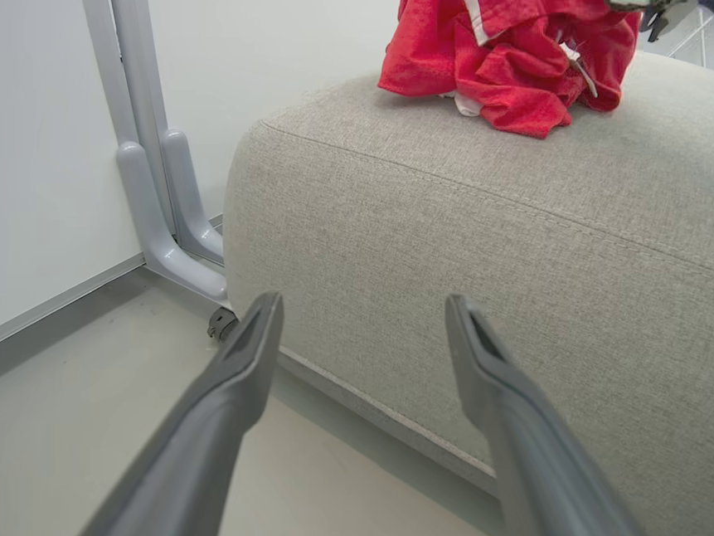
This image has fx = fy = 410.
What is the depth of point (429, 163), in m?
0.284
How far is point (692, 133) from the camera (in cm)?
30.1
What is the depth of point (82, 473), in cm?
40.7
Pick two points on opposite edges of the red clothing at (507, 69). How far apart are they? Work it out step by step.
Real size ~ 18.7 cm
Opposite edges: (381, 69), (627, 69)
Size in the image = 627 - 381 = 246 px
